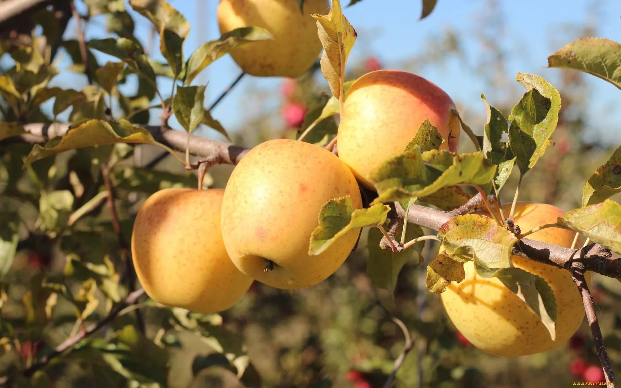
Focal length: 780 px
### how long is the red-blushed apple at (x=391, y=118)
2.5 inches

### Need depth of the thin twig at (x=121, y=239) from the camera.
25.0 inches

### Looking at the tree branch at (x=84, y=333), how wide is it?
0.2 inches

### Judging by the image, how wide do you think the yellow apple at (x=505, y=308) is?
3.4 inches

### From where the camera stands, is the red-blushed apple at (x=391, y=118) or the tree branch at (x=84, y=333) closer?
the red-blushed apple

